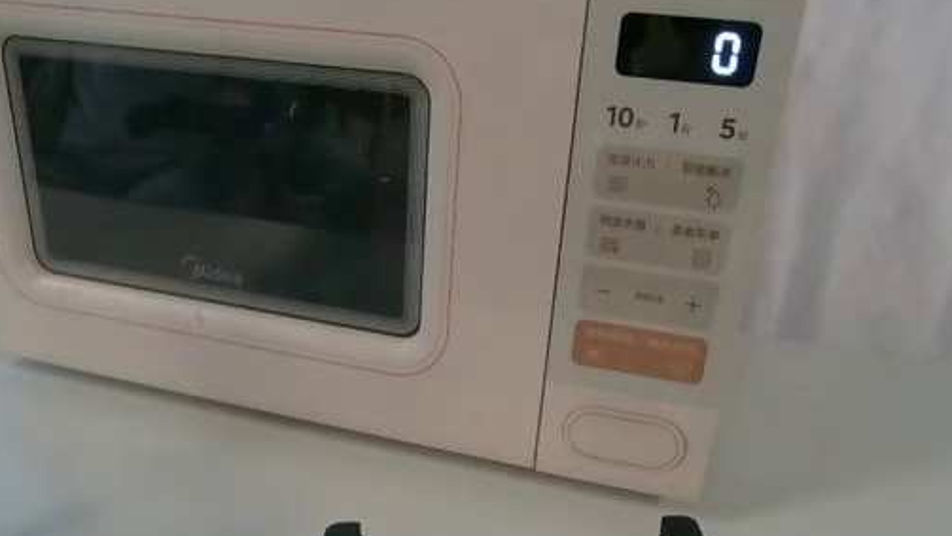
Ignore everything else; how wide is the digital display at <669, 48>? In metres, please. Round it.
Best guess: 0.02 m.
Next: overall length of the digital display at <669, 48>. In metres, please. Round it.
It's 0.05 m long.
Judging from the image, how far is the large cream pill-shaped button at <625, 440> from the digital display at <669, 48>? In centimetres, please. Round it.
Estimated: 18 cm.
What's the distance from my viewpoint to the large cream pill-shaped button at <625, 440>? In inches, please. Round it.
Approximately 14 in.
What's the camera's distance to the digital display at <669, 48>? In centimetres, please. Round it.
It's 28 cm away.
